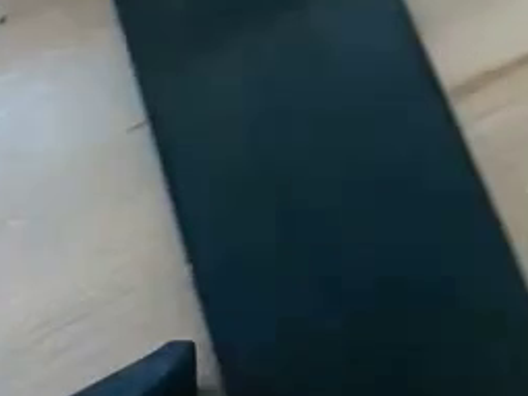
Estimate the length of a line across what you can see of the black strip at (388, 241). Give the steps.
True size ≈ 5.0 cm
Edges: (208, 316), (488, 201)
Size in pixels = sqrt((488 - 208)^2 + (316 - 201)^2) = 303 px
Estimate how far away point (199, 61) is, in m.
0.120
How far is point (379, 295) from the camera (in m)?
0.108
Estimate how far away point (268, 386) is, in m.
0.106
